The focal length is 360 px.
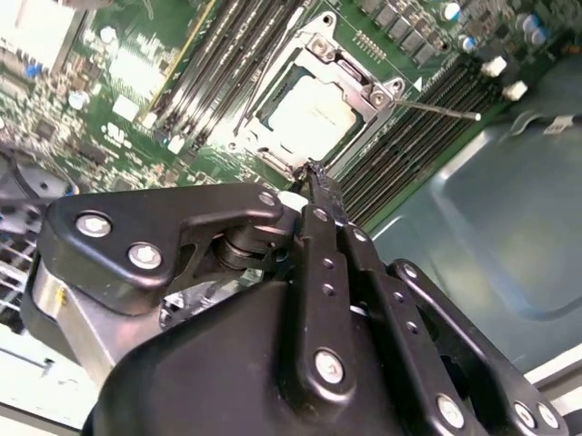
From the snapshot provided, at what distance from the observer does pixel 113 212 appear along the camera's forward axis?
78 mm

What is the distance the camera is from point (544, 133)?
193 mm

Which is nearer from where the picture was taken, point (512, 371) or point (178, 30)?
point (512, 371)

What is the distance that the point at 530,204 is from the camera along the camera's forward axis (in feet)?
0.573

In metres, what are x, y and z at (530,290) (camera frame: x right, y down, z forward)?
(0.101, 0.032, 0.150)

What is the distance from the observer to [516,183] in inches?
7.48

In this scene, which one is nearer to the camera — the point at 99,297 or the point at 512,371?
the point at 99,297

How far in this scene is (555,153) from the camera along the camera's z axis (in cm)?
18.0

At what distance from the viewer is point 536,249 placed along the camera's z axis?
160 millimetres

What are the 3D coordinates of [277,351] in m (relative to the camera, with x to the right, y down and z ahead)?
(-0.002, 0.028, 0.073)

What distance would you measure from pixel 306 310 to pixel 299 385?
0.017m

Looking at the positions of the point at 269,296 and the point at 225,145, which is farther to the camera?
the point at 225,145

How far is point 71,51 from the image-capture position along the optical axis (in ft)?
0.683

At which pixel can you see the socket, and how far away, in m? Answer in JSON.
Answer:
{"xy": [314, 107], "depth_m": 0.217}

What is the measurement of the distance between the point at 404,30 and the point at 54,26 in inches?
7.52

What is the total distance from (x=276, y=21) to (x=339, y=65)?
0.043 meters

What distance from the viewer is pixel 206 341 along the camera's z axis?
67 millimetres

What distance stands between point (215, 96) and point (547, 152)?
0.609ft
